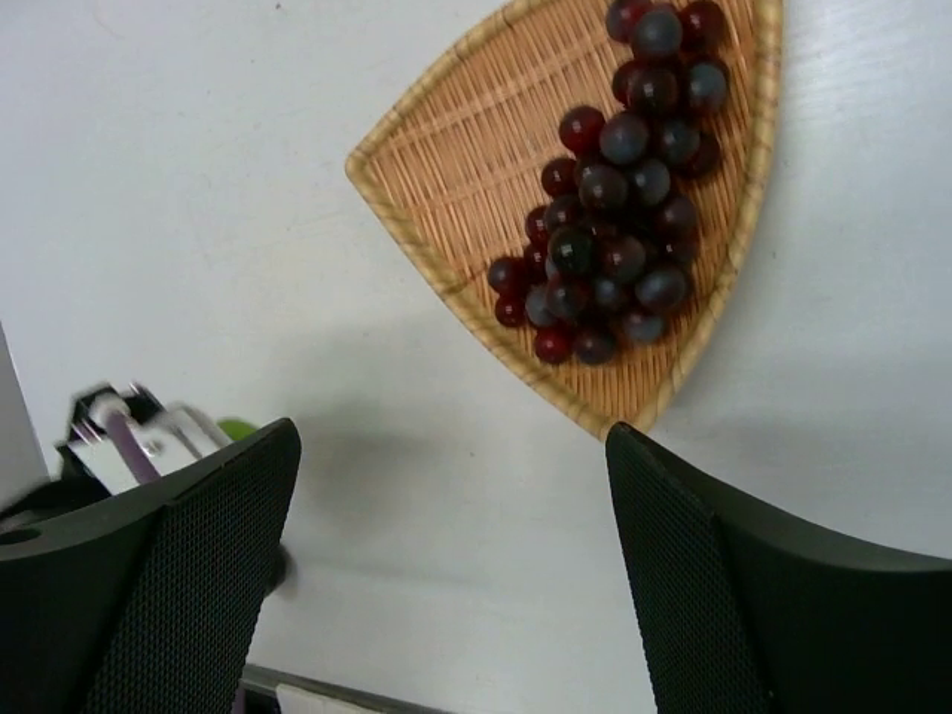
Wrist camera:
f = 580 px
How far is it, along the gripper's heading, from the fingertips to the dark fruit seen at (x=583, y=122) in millimetres? Answer in a sentence.
=> The remaining forward travel before the fingers are even with the dark fruit seen at (x=583, y=122) is 154 millimeters.
How far is it, along the gripper's heading, from the fingertips to the fruit bowl seen at (x=448, y=167) in millimetres? Answer in a sentence.
=> The remaining forward travel before the fingers are even with the fruit bowl seen at (x=448, y=167) is 213 millimeters.
Which way is the fruit bowl seen at (x=448, y=167) from the fingertips, left or right, and how far in millimetres? Answer in a sentence.
=> In the left-right direction, the fruit bowl seen at (x=448, y=167) is displaced from the claw by 11 millimeters left.
Looking at the gripper, is the dark fruit seen at (x=583, y=122) off to its left or its right? Answer in a sentence.
=> In the photo, the dark fruit seen at (x=583, y=122) is found to the right of the gripper.
